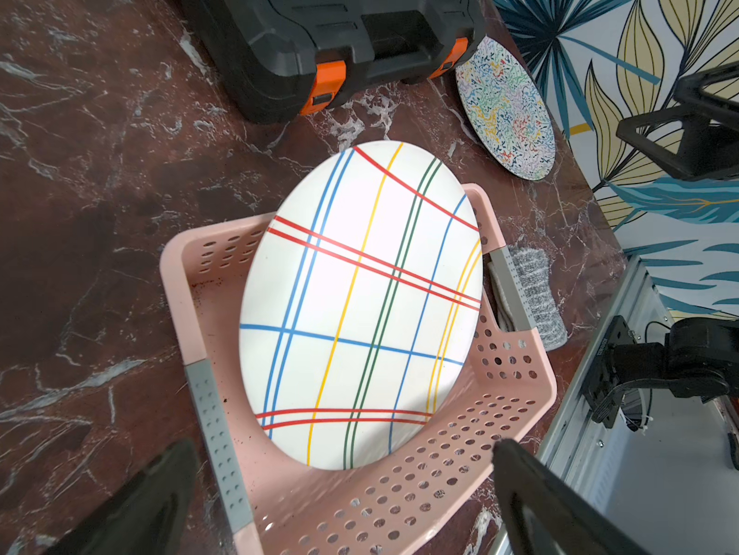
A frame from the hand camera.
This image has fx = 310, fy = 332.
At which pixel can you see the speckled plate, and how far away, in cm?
[506, 107], 56.3 centimetres
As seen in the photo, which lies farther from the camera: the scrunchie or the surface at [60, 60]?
no scrunchie visible
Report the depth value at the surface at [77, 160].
20.7 centimetres
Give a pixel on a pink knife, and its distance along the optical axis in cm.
no pink knife visible
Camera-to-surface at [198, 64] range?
27.5 centimetres
